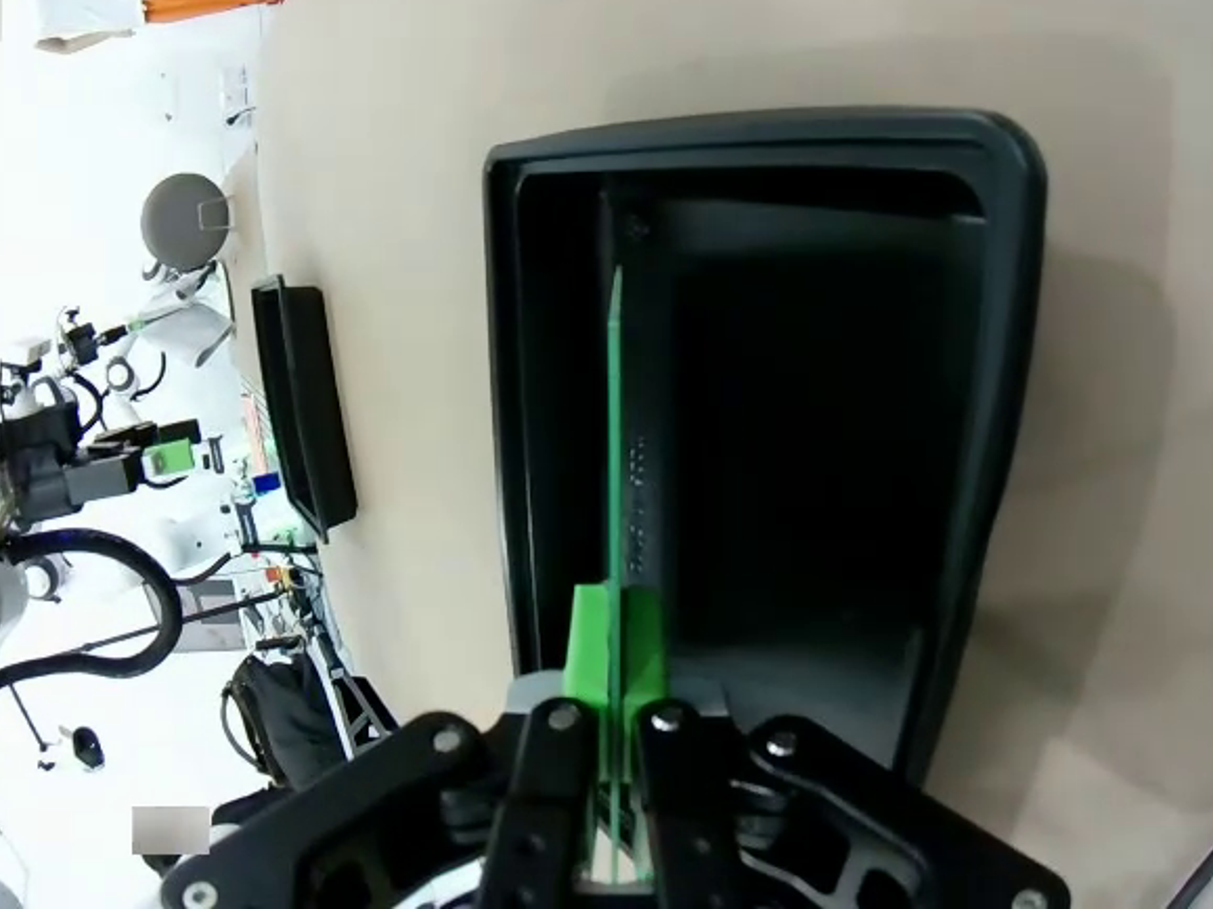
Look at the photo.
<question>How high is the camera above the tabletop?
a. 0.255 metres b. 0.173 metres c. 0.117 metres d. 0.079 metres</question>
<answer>c</answer>
